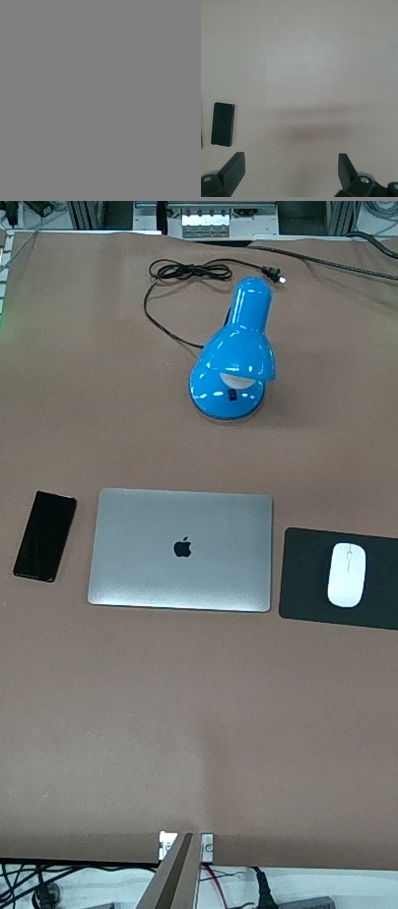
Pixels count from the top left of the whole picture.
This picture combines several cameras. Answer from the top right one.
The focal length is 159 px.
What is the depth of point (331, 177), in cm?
59.5
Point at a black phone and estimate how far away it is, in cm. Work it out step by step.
Position in the image: (223, 124)
Edges: (221, 145), (224, 103)
Size in pixels = √((224 - 221)² + (145 - 103)²) = 42 px
Actual size ≈ 15.5 cm
Depth = focal length × actual size / size in pixels = 159 × 15.5 / 42 = 58.7 cm
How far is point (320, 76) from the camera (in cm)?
55.6
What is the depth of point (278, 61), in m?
0.55
